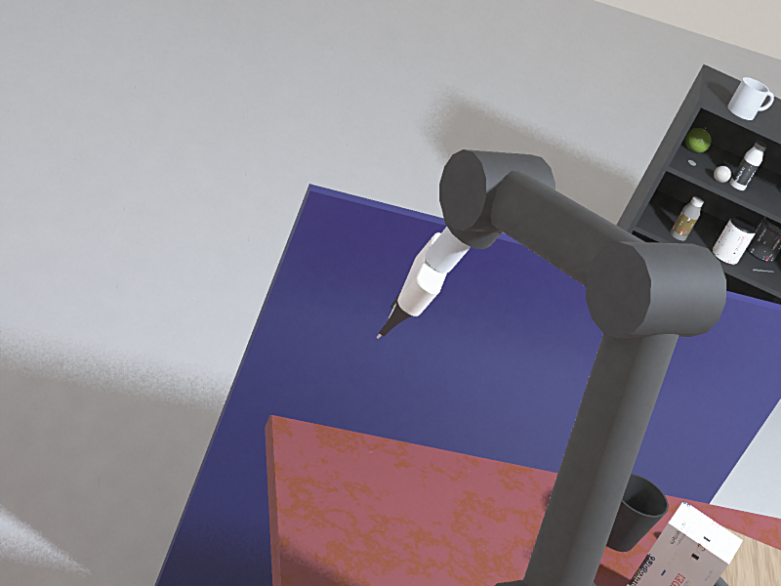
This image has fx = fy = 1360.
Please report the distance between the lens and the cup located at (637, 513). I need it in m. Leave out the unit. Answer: 1.95
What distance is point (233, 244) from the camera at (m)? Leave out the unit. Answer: 3.58
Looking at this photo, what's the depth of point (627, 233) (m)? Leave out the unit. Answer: 1.55
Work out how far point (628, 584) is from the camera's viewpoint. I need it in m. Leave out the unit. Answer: 1.90
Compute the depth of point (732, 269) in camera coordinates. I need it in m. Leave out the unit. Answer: 3.60
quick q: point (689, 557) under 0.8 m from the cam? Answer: no
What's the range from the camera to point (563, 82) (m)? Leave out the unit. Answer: 5.32
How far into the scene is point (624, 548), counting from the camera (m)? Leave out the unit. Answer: 2.01
